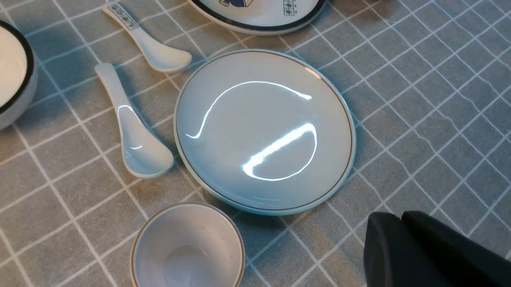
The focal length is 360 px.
The depth at the plate located at (265,136) is 36.4 centimeters.
The plate located at (265,136) measures 18.1 centimeters across.
The Euclidean distance from the plate located at (265,136) to the spoon located at (148,158) measures 11.5 centimeters.
